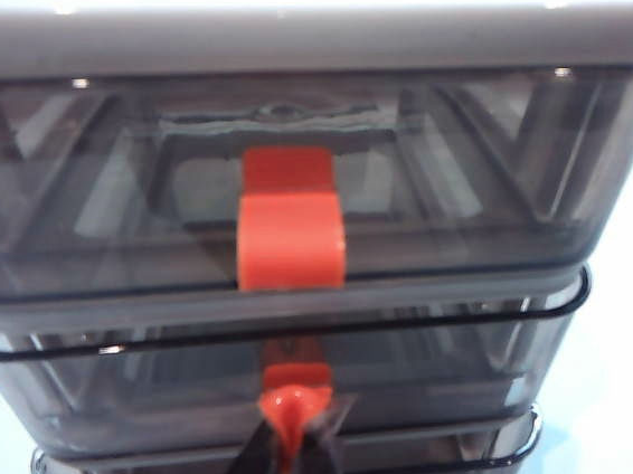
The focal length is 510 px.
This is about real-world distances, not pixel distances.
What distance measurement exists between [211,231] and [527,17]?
5.9 centimetres

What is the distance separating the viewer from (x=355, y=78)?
73 millimetres

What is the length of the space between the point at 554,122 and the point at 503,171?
11 millimetres

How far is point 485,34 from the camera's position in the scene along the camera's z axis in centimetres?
7.1

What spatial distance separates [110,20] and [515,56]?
0.184 feet

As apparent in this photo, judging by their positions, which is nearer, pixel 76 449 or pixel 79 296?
pixel 79 296

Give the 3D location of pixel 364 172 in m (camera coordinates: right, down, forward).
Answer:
(0.008, -0.011, 0.084)

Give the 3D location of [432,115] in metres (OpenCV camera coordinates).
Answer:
(0.018, -0.019, 0.078)

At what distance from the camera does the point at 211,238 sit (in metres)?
0.088

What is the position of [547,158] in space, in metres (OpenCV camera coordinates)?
(0.040, -0.014, 0.085)

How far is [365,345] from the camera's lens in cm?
11.0

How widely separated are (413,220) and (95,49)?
0.056 m

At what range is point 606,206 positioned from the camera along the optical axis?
96mm

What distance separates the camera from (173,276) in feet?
0.301

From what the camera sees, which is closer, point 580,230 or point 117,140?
point 117,140

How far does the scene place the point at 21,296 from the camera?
0.092 meters

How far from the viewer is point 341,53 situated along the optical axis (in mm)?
70

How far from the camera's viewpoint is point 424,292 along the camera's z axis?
3.95 inches

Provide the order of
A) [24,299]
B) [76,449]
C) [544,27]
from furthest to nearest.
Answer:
[76,449], [24,299], [544,27]

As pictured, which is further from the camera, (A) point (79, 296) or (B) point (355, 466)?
(B) point (355, 466)

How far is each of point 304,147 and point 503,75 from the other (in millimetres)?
32

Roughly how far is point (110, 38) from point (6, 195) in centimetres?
3.1

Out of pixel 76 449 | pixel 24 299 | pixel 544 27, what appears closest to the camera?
pixel 544 27
